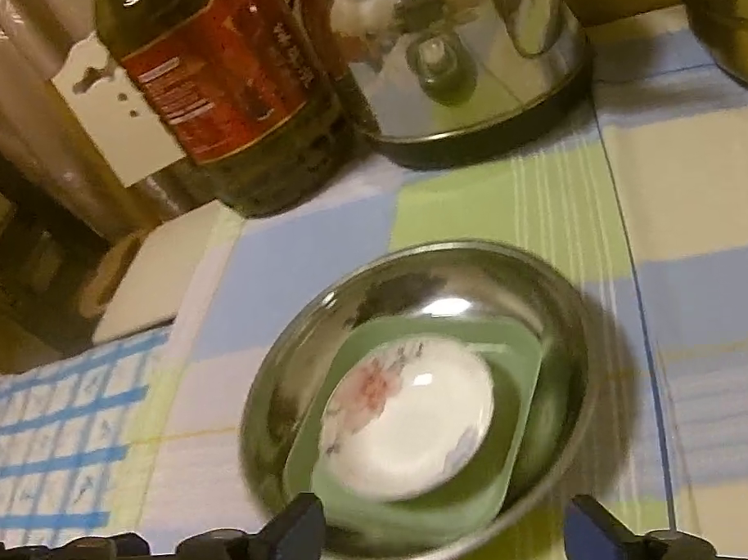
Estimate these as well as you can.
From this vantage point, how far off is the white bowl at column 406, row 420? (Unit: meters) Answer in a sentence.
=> In camera coordinates, the white bowl at column 406, row 420 has a depth of 0.351 m.
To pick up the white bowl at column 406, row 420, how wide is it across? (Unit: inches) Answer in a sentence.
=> A grasp on the white bowl at column 406, row 420 requires a jaw opening of about 4.1 in.
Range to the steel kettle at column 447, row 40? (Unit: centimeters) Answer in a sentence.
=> The steel kettle at column 447, row 40 appears at a camera distance of 41.4 cm.
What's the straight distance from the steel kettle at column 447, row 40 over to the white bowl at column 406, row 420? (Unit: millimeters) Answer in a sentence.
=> A straight line from the steel kettle at column 447, row 40 to the white bowl at column 406, row 420 would be 282 mm long.
